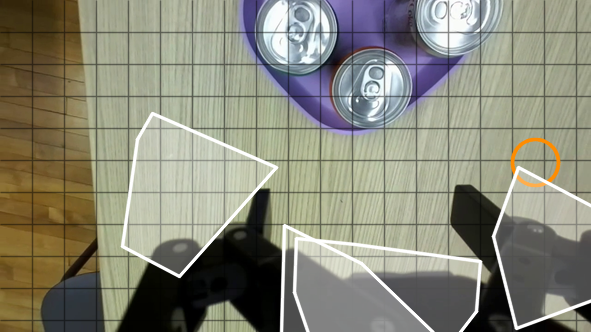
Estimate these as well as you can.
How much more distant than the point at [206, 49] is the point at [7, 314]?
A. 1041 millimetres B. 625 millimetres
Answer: A. 1041 millimetres
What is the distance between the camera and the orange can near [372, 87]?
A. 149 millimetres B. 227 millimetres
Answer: B. 227 millimetres
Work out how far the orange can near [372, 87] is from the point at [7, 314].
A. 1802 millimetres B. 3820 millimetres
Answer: A. 1802 millimetres
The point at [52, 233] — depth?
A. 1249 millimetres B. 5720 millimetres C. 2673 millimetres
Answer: A. 1249 millimetres
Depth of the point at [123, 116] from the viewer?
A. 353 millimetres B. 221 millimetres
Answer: A. 353 millimetres
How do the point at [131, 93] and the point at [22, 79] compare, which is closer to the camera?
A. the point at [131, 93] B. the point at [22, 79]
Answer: A. the point at [131, 93]
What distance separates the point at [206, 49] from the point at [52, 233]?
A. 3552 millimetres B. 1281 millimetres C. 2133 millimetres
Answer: B. 1281 millimetres
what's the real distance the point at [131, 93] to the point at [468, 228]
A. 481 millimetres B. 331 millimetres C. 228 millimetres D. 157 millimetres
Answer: B. 331 millimetres
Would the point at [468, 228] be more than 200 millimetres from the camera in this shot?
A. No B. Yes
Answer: A. No
